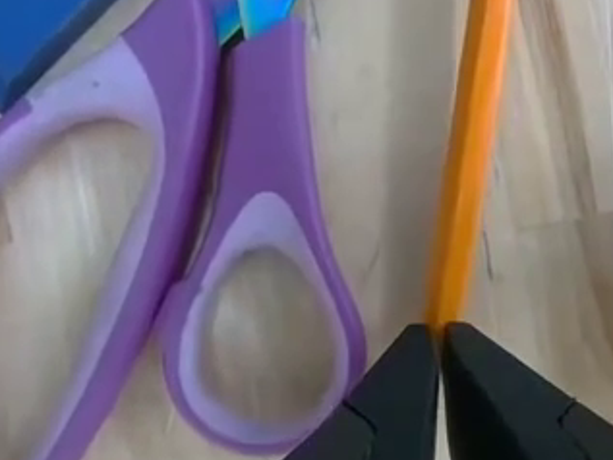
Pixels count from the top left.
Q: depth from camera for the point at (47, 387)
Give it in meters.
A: The point at (47, 387) sits about 0.116m away.
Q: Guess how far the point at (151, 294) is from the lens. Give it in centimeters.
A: The depth is 10.9cm.
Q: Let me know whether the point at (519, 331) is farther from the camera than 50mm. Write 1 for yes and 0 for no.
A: 1
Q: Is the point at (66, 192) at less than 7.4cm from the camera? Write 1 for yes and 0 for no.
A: 0
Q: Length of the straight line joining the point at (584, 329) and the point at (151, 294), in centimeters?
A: Roughly 7.8cm.
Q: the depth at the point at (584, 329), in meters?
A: Depth: 0.111m.
